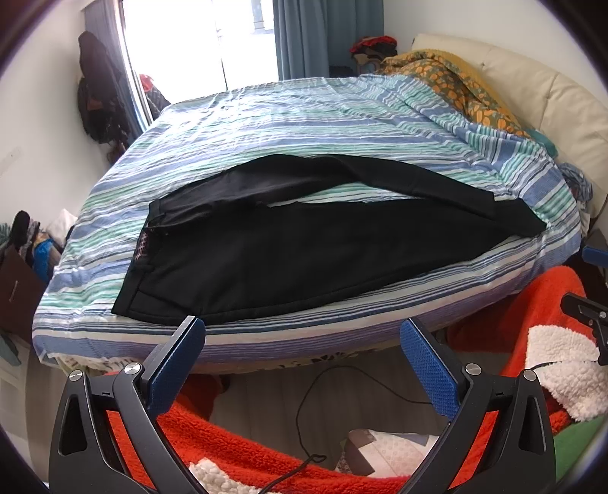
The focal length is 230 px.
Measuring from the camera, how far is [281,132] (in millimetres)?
737

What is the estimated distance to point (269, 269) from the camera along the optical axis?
360 mm

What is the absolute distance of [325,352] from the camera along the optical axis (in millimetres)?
311

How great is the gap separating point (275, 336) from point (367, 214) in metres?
0.28

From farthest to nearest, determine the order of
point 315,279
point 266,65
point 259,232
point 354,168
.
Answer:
1. point 266,65
2. point 354,168
3. point 259,232
4. point 315,279

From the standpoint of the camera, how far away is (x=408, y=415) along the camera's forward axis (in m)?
0.56

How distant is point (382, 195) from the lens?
475 millimetres

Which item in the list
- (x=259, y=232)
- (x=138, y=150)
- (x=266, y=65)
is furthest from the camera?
(x=266, y=65)

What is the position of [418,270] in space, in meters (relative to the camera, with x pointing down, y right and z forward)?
(0.026, 0.185, 0.338)

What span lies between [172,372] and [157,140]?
4.020 ft

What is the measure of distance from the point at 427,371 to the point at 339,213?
1.237 ft

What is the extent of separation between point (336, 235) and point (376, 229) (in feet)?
0.24

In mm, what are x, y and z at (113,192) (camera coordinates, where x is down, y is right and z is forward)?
(-221, -681, 619)

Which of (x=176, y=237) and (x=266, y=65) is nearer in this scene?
(x=176, y=237)

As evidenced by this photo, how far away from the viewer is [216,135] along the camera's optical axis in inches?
31.61

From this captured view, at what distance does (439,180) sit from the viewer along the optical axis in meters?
0.50

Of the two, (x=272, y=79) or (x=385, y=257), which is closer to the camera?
(x=385, y=257)

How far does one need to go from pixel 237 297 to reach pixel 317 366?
0.51 metres

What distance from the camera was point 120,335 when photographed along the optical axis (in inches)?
11.33

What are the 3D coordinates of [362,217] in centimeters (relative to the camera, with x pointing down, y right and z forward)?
(-6.8, 11.4, 42.4)

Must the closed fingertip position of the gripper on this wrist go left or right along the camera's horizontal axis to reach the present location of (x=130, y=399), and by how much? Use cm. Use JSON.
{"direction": "left", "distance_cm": 5.4}

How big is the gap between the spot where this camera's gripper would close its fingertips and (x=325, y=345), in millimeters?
200

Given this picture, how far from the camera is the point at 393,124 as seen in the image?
0.79m

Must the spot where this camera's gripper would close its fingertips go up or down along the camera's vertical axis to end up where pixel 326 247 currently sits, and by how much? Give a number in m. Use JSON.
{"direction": "up", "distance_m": 0.046}

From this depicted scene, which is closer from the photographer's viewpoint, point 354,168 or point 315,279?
point 315,279

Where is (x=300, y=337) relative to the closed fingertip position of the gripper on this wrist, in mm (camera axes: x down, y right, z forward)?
(77, -1, 171)

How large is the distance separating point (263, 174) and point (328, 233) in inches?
10.07
